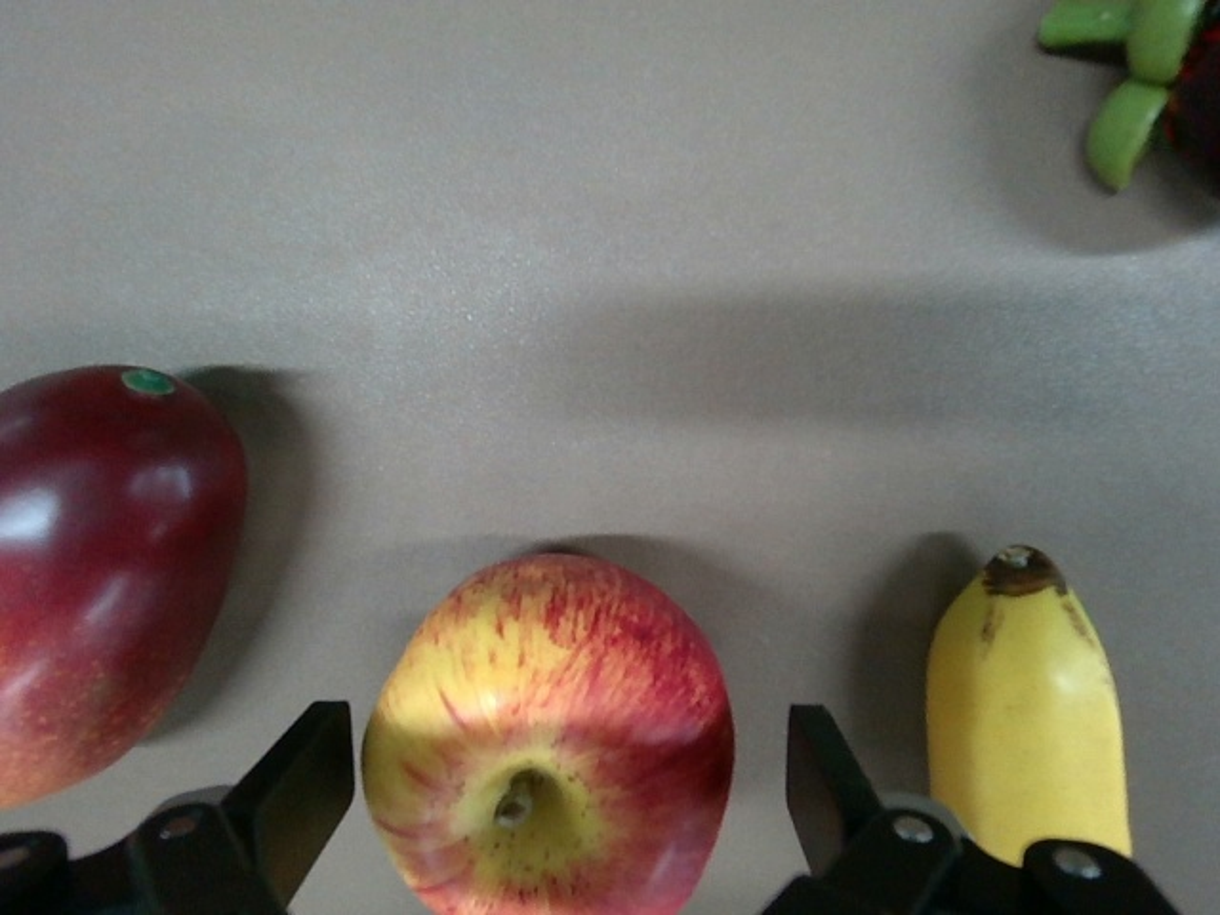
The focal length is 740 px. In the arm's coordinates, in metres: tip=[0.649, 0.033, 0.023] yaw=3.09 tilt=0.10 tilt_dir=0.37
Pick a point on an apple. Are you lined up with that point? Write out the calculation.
Apple: pixel (548, 734)
Where the gripper would land: (569, 745)
Error right in the picture ≈ 0.003 m
Error up in the picture ≈ 0.021 m
Picture right, in the arm's axes = (cos(yaw), sin(yaw)) = (cos(3.09), sin(3.09)) = (-0.999, 0.052)
Picture up, in the arm's axes = (-sin(yaw), cos(yaw)) = (-0.052, -0.999)
Move = error right × picture right + error up × picture up = 0.003 × (-0.999, 0.052) + 0.021 × (-0.052, -0.999) = (-0.004, -0.021) m
New position = tip + move = (0.649, 0.033) + (-0.004, -0.021) = (0.645, 0.012) m
Distance to move = √((-0.004)² + (-0.021)²) = 0.021 m
Lined up (within 0.02 m)? 0.021 ≥ 0.02, so no
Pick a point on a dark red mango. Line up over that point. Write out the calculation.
Dark red mango: pixel (96, 553)
Where the gripper would land: (569, 745)
Error right in the picture ≈ -0.090 m
Error up in the picture ≈ 0.049 m
Picture right, in the arm's axes = (cos(yaw), sin(yaw)) = (cos(3.09), sin(3.09)) = (-0.999, 0.052)
Picture up, in the arm's axes = (-sin(yaw), cos(yaw)) = (-0.052, -0.999)
Move = error right × picture right + error up × picture up = -0.090 × (-0.999, 0.052) + 0.049 × (-0.052, -0.999) = (0.087, -0.054) m
New position = tip + move = (0.649, 0.033) + (0.087, -0.054) = (0.736, -0.021) m
Distance to move = √(0.087² + (-0.054)²) = 0.102 m
Already lined up (within 0.02 m)? 0.102 ≥ 0.02, so no
